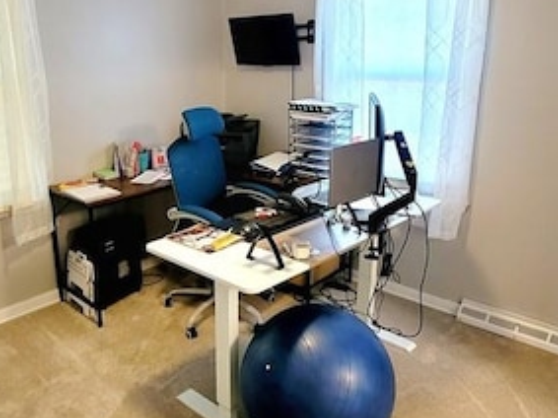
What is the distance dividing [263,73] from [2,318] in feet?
7.76

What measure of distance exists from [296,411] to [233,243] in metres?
0.71

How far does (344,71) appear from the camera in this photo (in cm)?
322

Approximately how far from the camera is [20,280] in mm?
2963

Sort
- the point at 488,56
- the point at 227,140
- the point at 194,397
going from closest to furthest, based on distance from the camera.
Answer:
the point at 194,397 → the point at 488,56 → the point at 227,140

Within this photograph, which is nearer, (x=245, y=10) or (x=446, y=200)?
(x=446, y=200)

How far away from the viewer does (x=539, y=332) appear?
115 inches

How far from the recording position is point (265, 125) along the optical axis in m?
3.83

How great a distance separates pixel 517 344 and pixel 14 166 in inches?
114

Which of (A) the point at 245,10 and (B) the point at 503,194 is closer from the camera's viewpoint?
(B) the point at 503,194

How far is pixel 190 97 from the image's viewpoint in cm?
375

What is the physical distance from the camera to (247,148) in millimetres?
3635

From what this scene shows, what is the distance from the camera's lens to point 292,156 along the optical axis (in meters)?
3.37

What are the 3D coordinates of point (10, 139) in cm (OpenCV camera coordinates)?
(-147, -39, 267)

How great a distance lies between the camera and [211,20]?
376cm

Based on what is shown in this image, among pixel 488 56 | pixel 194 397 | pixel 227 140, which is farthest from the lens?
pixel 227 140

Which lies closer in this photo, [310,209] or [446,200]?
[310,209]

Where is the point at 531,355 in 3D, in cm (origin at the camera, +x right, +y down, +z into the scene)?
(127, 75, 285)

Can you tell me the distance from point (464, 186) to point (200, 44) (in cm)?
207

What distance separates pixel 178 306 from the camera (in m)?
3.18

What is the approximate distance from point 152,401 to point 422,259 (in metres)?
1.83

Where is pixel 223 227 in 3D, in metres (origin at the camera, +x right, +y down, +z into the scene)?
(-0.27, 0.08, 2.37)

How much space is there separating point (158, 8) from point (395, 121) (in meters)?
1.73
